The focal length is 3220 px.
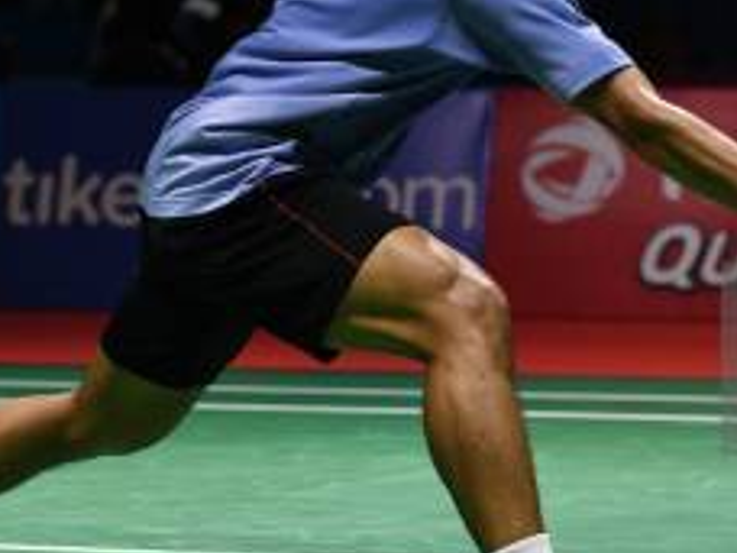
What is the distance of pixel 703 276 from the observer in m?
13.1

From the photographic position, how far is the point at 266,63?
5.56 m

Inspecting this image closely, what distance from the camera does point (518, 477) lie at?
527cm

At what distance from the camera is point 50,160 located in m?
13.9

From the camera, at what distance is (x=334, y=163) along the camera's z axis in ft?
18.4

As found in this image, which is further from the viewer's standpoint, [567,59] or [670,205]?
[670,205]

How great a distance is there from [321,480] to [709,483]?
1.01 meters

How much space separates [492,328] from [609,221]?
7957 millimetres

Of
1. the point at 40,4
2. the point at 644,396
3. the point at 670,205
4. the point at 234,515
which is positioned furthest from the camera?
the point at 40,4

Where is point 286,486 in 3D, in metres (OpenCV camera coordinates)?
(-0.21, 0.54, 8.34)

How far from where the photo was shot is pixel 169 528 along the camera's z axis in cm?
754

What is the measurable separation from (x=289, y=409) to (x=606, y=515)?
260 centimetres

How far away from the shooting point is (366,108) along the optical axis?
5509 mm

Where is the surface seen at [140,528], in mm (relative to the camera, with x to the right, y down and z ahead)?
(-527, 583, 7532)

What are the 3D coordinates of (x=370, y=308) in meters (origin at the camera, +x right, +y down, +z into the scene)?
(0.00, 0.05, 5.39)

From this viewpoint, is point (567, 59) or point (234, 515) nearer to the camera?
point (567, 59)

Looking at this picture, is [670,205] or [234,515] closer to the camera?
[234,515]

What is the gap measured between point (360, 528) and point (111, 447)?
1719 millimetres

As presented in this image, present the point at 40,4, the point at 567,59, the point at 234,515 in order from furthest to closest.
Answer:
the point at 40,4
the point at 234,515
the point at 567,59

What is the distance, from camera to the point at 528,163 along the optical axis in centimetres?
1337

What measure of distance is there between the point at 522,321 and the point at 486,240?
1.29ft

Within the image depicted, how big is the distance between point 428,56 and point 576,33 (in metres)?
0.34

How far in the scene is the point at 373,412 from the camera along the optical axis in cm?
1016
